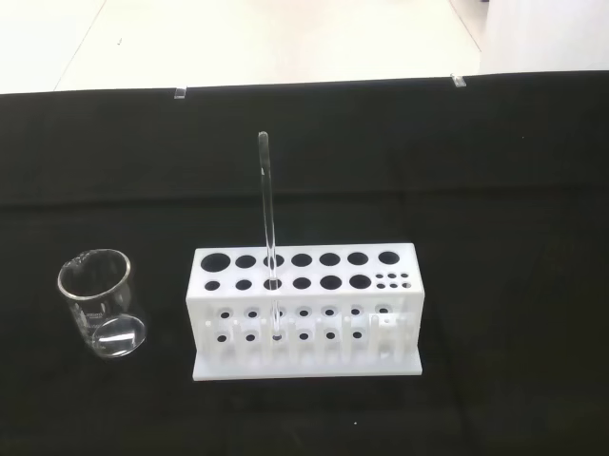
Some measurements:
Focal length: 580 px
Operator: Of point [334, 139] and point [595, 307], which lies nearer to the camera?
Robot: Point [595, 307]
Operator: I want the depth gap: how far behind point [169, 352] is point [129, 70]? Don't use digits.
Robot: Two hundred ten centimetres
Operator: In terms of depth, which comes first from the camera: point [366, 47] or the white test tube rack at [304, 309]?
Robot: The white test tube rack at [304, 309]
